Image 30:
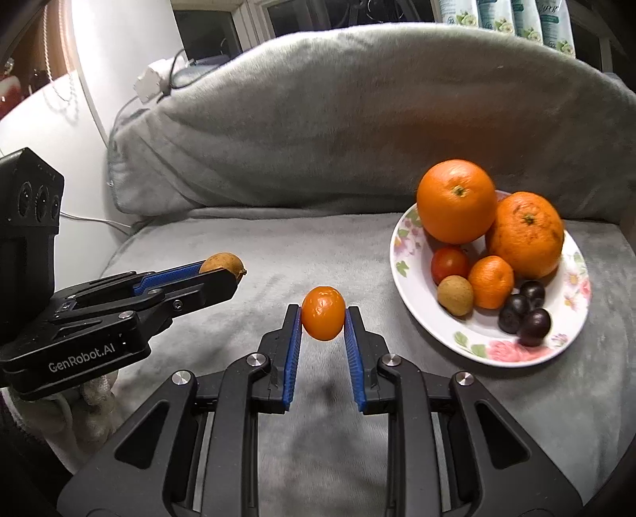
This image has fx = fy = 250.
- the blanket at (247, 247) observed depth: 0.27 m.
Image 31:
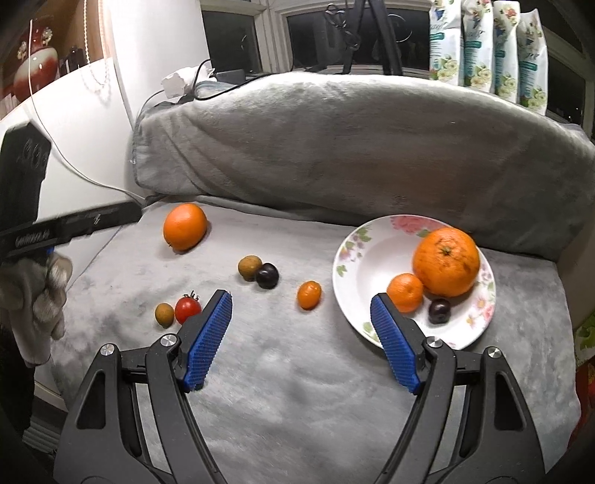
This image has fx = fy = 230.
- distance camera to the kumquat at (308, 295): 0.22 m.
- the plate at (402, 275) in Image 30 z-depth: 0.16 m.
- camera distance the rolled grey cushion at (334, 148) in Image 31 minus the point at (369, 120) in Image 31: 0.03 m.
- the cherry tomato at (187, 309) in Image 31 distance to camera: 0.22 m.
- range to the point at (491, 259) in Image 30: 0.14 m.
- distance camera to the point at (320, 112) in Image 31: 0.22 m.
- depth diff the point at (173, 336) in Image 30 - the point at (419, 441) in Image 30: 0.16 m.
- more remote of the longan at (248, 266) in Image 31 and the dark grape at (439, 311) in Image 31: The longan.
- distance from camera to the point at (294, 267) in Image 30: 0.23 m.
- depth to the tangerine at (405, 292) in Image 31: 0.19 m.
